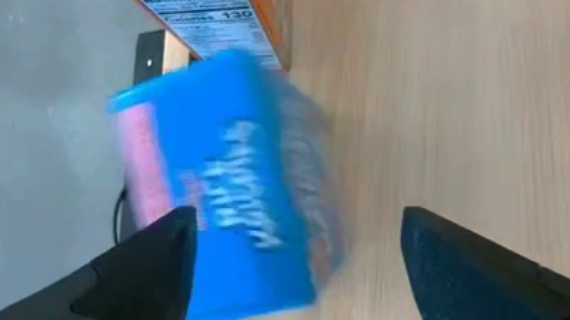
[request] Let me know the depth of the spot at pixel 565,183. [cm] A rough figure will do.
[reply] Around 22 cm
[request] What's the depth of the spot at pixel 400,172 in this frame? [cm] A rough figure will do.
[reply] Around 23 cm
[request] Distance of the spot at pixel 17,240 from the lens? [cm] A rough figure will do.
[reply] Around 126 cm
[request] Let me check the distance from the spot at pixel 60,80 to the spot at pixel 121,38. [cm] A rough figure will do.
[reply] Around 22 cm
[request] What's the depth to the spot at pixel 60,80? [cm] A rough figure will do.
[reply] Around 126 cm
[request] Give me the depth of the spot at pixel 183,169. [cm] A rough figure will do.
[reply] Around 12 cm
